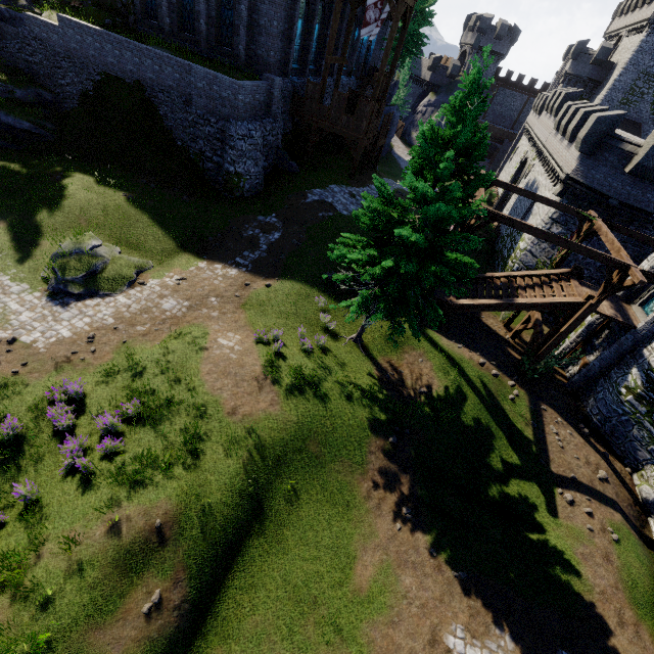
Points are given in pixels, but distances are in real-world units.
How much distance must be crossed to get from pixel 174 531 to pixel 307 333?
938 cm

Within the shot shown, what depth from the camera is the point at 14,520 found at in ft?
27.9

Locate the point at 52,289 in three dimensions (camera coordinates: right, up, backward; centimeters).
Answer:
(-1242, 169, -1480)

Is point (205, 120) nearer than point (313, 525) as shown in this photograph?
No

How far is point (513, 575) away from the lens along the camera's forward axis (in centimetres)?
1064

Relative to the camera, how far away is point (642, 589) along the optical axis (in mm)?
10836

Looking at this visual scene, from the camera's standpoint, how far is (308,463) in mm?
11523

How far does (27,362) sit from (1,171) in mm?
16890

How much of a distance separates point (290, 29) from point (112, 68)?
11926 mm

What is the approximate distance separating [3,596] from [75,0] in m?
37.6

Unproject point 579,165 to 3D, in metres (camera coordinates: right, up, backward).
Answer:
(15.25, 9.77, -19.72)

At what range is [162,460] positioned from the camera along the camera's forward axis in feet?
31.8

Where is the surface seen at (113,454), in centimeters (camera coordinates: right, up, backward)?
(-638, -381, -980)

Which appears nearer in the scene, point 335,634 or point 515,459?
point 335,634

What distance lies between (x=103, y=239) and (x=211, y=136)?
9309 mm

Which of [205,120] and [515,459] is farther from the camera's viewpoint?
[205,120]

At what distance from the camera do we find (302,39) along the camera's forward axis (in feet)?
78.4

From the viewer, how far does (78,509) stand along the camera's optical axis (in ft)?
28.0

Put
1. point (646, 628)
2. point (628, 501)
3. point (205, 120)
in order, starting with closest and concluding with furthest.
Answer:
point (646, 628), point (628, 501), point (205, 120)

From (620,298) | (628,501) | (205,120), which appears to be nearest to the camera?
(628,501)

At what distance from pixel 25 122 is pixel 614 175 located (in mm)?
37158

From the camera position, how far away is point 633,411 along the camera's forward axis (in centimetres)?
1452

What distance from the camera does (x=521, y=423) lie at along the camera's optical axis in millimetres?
14711
